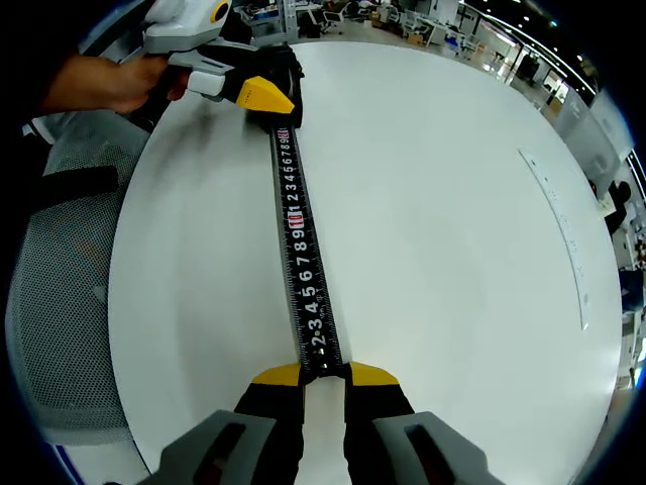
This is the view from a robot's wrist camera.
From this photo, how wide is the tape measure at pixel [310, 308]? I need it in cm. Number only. 2
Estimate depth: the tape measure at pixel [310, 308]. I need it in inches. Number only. 5
